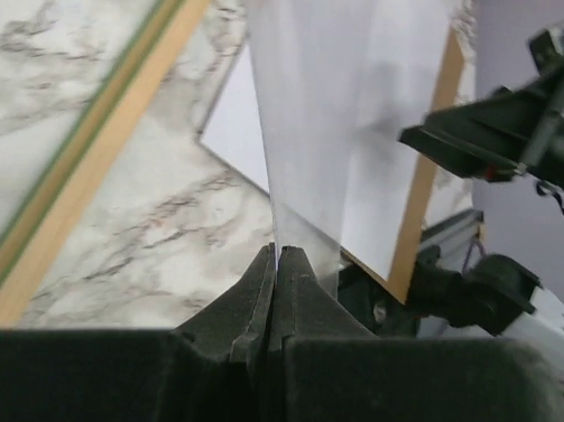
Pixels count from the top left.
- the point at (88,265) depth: 258mm.
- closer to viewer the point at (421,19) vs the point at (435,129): The point at (435,129).
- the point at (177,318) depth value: 310mm.
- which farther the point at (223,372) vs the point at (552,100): The point at (552,100).
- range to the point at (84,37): 244mm.
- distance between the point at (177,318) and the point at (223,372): 281mm.
